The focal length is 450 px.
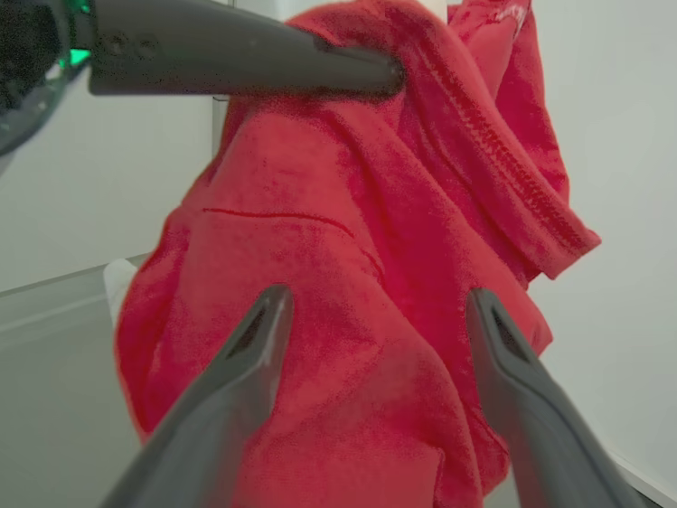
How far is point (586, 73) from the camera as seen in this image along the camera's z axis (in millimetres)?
552

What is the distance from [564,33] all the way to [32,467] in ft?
2.648

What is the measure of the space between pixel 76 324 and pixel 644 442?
87.3 cm

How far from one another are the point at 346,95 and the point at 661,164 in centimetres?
54.6

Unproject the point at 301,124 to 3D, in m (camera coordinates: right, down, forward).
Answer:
(-0.011, -0.039, 0.137)

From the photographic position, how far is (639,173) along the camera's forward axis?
531 mm

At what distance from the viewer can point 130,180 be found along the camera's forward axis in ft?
2.439

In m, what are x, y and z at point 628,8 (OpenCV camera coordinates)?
(0.347, -0.297, 0.500)

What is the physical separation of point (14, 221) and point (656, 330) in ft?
2.964

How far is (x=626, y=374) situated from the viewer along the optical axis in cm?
59.9

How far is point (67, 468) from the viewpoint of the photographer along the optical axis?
18.25 inches

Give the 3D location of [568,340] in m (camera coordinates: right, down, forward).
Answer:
(0.357, 0.134, 0.654)

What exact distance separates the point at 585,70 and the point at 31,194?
770 mm

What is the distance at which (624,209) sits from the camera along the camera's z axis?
1.815ft

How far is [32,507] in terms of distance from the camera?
426mm

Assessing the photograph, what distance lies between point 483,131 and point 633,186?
524mm

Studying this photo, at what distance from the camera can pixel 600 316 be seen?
1.998 ft

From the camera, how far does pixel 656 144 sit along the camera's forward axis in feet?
1.671
